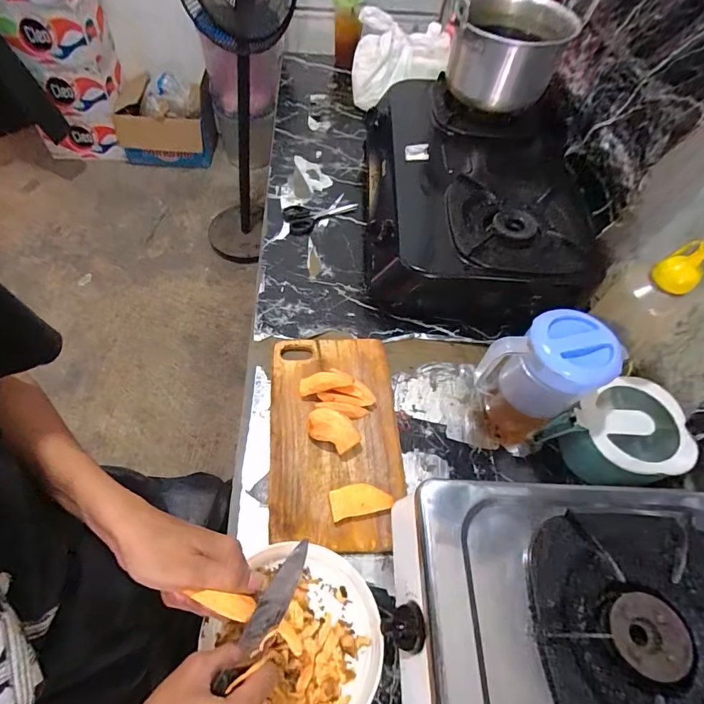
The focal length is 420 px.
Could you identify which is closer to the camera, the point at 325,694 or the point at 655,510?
the point at 325,694

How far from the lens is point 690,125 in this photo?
583 millimetres

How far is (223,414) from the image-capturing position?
138.8cm

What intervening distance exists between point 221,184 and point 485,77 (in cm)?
139.5

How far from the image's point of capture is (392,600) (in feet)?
1.640

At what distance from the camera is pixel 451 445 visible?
2.037 feet

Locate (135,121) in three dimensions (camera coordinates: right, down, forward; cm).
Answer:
(-92.5, -96.8, 176.5)

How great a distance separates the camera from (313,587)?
19.45 inches

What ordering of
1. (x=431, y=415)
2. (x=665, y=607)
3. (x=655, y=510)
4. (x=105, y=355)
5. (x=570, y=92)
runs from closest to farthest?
(x=665, y=607)
(x=655, y=510)
(x=431, y=415)
(x=570, y=92)
(x=105, y=355)

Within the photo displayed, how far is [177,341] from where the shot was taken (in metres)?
1.523

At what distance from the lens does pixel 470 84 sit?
849mm

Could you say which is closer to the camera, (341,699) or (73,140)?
(341,699)

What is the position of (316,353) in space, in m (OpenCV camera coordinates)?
(-0.060, 0.005, 0.664)

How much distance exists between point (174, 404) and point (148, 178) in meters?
1.110

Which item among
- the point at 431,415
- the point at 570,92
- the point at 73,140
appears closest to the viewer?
the point at 431,415

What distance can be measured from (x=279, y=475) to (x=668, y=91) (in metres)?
0.752

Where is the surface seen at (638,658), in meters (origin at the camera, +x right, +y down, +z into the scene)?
(0.260, 0.283, 0.403)

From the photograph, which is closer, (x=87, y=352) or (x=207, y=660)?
(x=207, y=660)

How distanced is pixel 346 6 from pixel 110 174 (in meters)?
1.324

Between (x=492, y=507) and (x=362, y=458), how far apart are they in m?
0.186

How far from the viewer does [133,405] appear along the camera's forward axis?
1381 mm

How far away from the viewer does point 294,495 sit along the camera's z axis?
0.542 m

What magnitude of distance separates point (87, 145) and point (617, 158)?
1.992 m
